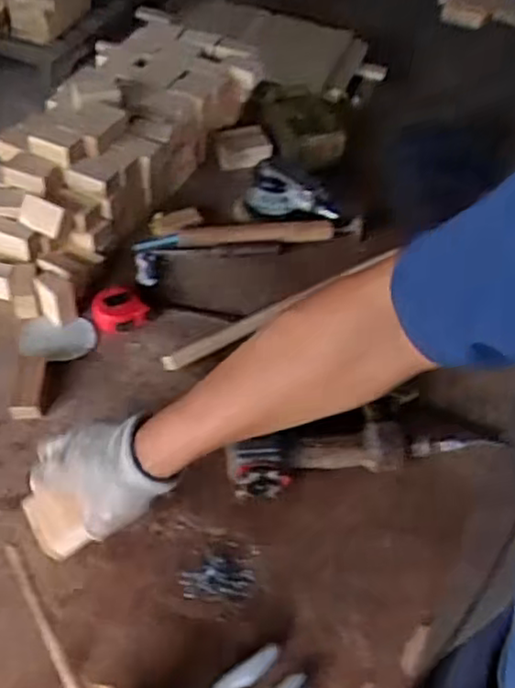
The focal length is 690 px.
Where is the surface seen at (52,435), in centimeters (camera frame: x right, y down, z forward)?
(-23.9, 10.6, 78.8)

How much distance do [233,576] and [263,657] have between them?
9.1 cm

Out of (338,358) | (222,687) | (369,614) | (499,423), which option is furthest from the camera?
(499,423)

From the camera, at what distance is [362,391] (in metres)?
0.518

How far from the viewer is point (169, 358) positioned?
2.740 ft

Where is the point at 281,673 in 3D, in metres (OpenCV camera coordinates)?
(0.023, 0.302, 0.615)

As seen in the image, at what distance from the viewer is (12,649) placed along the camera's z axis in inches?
24.16

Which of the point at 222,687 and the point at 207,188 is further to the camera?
the point at 207,188

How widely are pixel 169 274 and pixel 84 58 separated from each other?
1450 mm

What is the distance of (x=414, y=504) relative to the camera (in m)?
0.740

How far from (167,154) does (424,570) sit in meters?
0.660

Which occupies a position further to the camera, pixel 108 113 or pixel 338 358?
pixel 108 113

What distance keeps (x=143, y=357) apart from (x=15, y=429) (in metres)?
0.182

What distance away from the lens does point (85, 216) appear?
3.083ft

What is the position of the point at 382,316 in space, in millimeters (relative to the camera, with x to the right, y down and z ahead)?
(86, -19, 484)

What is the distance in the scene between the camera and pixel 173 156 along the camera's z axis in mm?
1018

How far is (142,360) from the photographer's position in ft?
2.839

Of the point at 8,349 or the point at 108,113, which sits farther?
the point at 108,113

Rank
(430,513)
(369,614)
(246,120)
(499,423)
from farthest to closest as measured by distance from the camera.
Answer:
(246,120) > (499,423) > (430,513) > (369,614)

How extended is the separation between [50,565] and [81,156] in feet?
1.762

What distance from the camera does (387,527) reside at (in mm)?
729

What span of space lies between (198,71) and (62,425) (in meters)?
0.602

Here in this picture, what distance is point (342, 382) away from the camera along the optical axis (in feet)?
1.675
